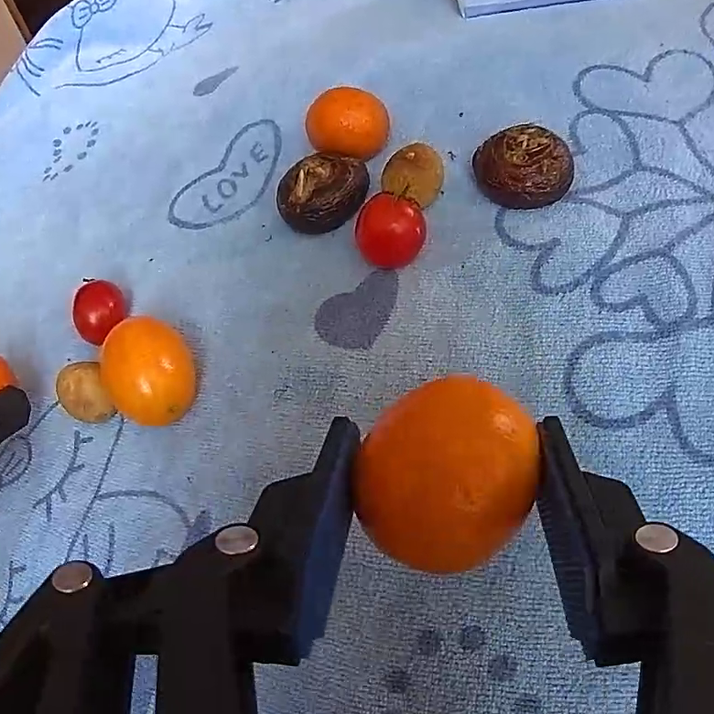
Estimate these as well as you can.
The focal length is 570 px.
width of the smooth orange fruit at 445,476 (cm): 3.5
depth of the smooth orange fruit at 445,476 (cm): 10.2
